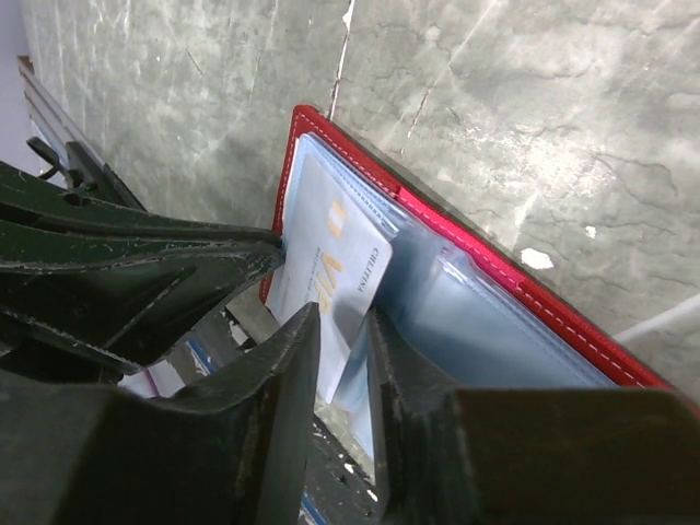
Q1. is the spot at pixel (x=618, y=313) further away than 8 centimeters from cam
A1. Yep

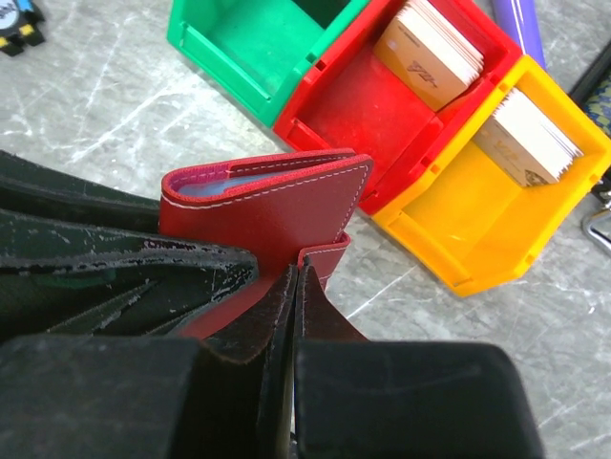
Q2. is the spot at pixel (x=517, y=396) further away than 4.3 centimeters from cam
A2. Nope

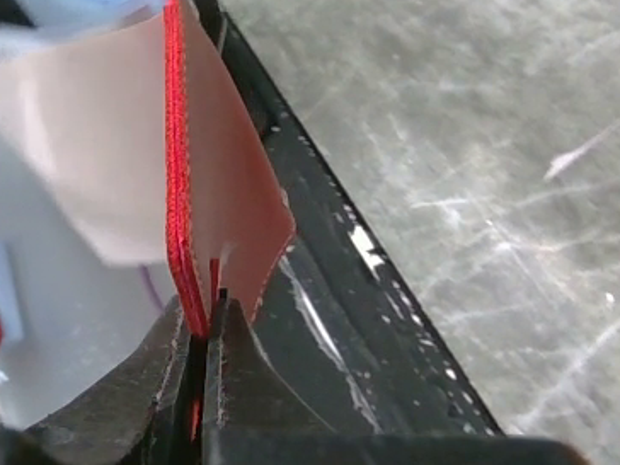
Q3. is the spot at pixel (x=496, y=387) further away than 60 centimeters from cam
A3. Nope

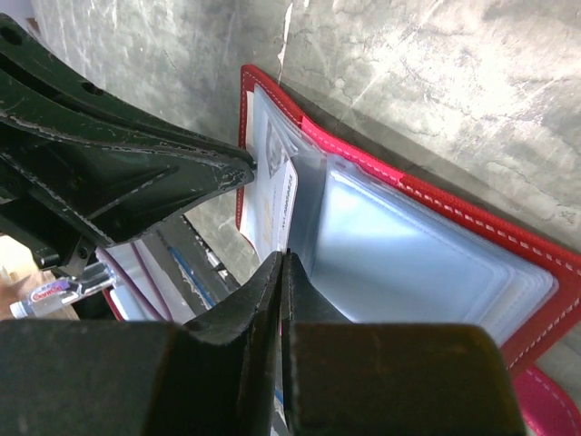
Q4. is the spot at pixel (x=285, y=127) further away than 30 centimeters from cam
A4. Nope

